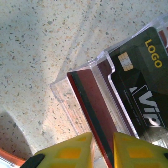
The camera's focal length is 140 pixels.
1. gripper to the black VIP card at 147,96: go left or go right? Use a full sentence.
The lateral correction needed for the black VIP card at 147,96 is to the right.
